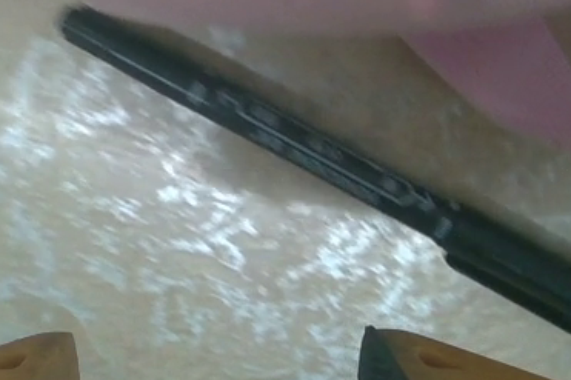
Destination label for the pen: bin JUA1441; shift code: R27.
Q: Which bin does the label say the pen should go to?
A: Bin JUA1441
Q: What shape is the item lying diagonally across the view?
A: It is long, thin and straight, like a rod.
Q: Could you tell me how far to the left or right the black pen at 347,170 is from the fingers?
A: That's 2.6 centimeters to the right.
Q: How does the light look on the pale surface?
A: It reflects in bright, patchy white glints across the surface.
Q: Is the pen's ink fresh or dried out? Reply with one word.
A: Unknown
